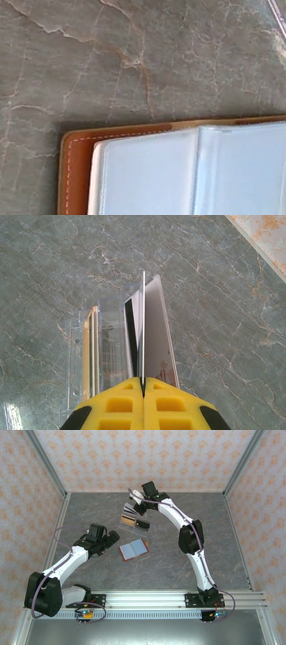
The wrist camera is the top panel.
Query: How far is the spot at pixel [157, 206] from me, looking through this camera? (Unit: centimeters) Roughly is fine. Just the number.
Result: 21
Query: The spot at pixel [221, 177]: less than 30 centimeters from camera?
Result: yes
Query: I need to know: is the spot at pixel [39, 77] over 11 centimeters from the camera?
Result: yes
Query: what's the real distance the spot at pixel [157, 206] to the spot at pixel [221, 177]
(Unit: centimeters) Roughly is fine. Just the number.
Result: 4
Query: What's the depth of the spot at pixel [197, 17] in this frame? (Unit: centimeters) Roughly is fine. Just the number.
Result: 21
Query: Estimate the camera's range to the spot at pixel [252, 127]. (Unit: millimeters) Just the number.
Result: 238
